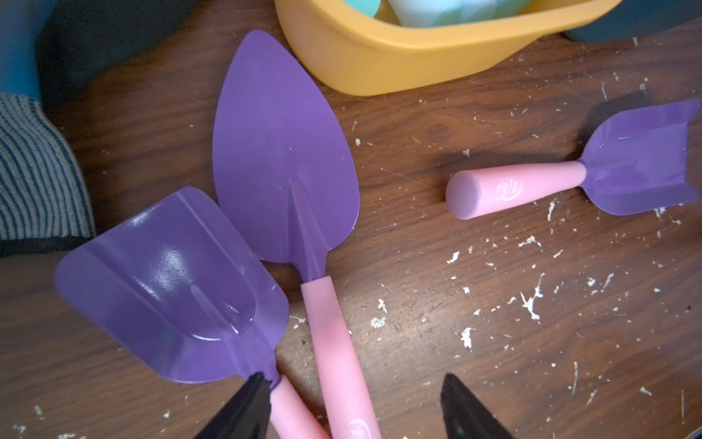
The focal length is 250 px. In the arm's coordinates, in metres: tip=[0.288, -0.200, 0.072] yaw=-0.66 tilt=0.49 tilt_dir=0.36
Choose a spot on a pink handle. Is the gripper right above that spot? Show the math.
Pink handle: pixel (344, 390)
Where the gripper would land: (334, 339)
Offset right in the image ≈ 0.004 m
Offset up in the image ≈ -0.023 m
Image right, in the arm's axes = (cos(yaw), sin(yaw)) = (cos(-0.66), sin(-0.66)) = (0.790, -0.613)
Image up, in the arm's axes = (-sin(yaw), cos(yaw)) = (0.613, 0.790)
Move = offset right × image right + offset up × image up = 0.004 × (0.790, -0.613) + (-0.023) × (0.613, 0.790) = (-0.011, -0.021) m
New position = tip + move = (0.288, -0.200) + (-0.011, -0.021) = (0.277, -0.221) m
Length of the move = √((-0.011)² + (-0.021)²) = 0.024 m
Lined up (within 0.02 m)? 0.024 ≥ 0.02, so no
